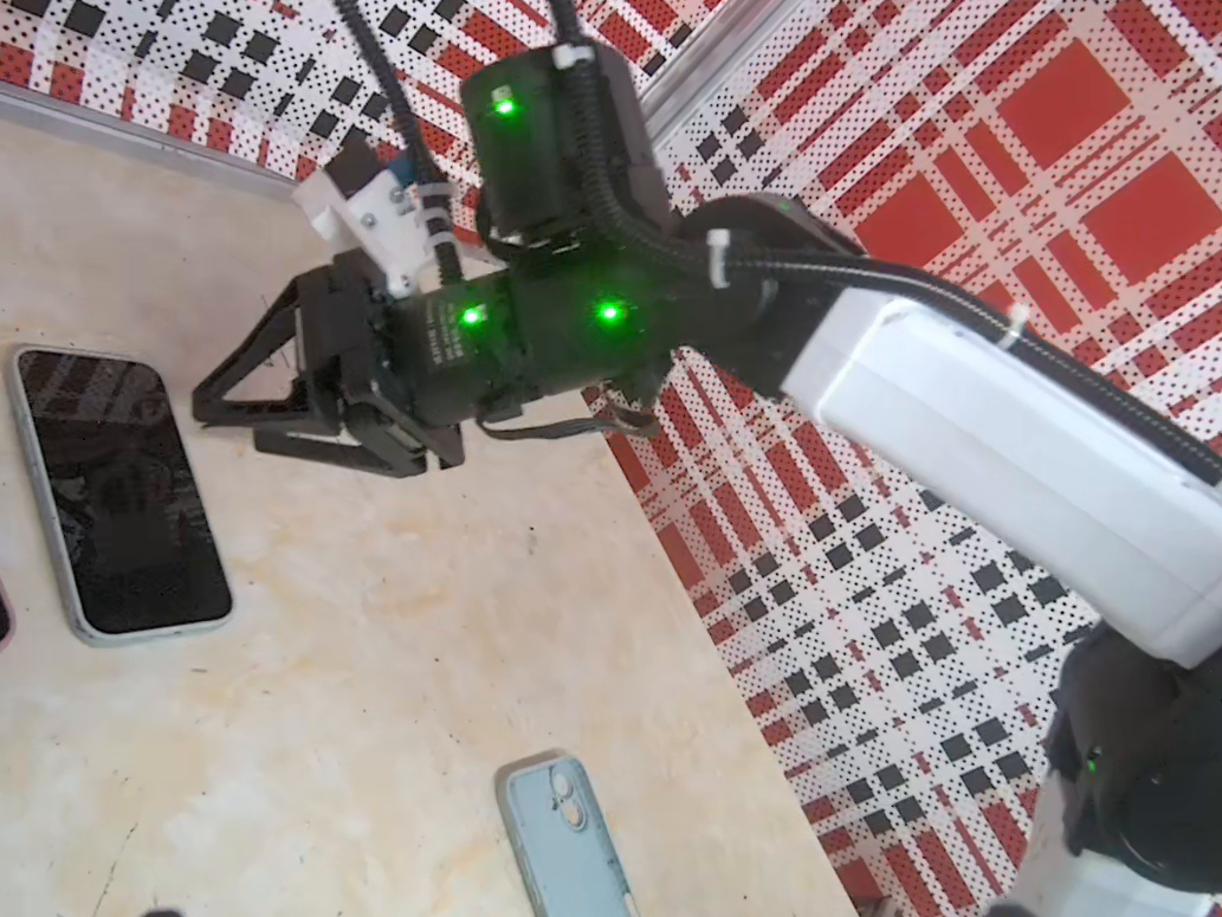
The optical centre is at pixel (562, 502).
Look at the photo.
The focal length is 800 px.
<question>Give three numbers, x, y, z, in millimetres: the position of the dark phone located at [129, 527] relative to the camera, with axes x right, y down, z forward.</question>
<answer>(-219, 11, 385)</answer>
